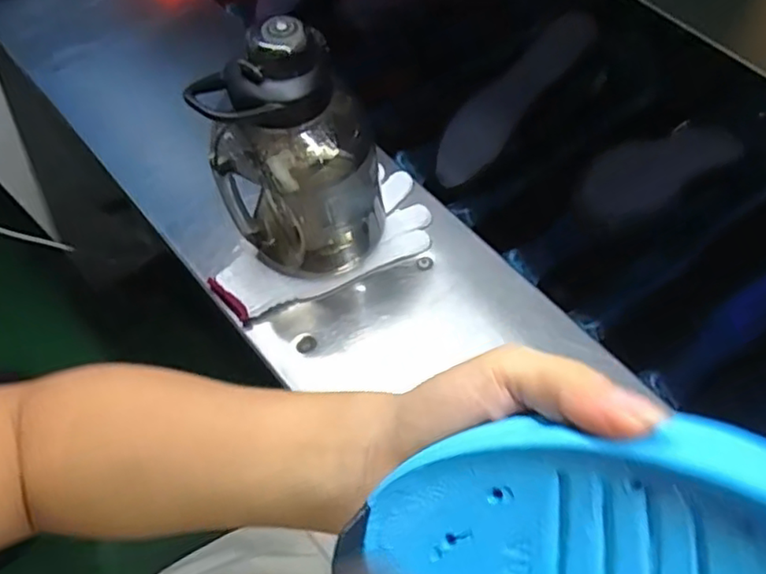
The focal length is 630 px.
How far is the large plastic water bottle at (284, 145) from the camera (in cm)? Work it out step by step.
Edge pixels: (251, 29), (347, 271)
Actual size ≈ 22.4 cm
Apparent size = √((347 - 251)² + (271 - 29)²) = 260 px
Depth = focal length · actual size / apparent size = 630 · 22.4 / 260 = 54.3 cm
